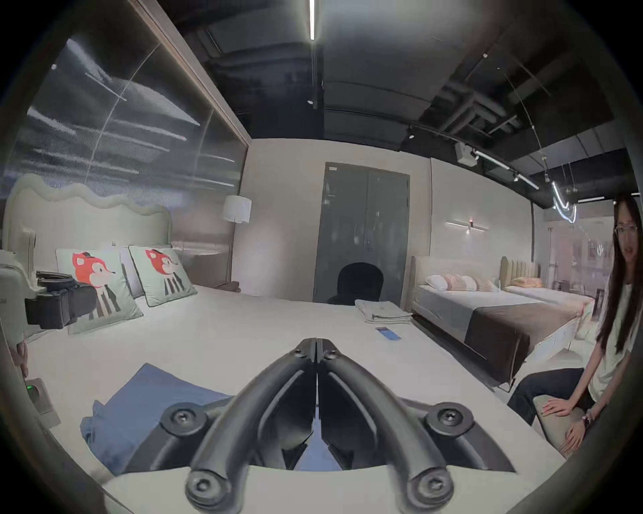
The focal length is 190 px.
A straight line from the surface at (418,272) to the surface at (344,256) would be 118cm long.
The surface at (182,380) lies at roughly 35cm from the camera.
The distance from the camera to the surface at (191,188) comes out to 168cm.
The camera sees the surface at (232,332) at a depth of 71cm.
Between the surface at (344,256) and the surface at (387,319), the one closer to the camera is the surface at (387,319).
The estimated depth of the surface at (418,272) from the camera is 268cm.
Measured from the camera, the surface at (267,229) is 288cm away.
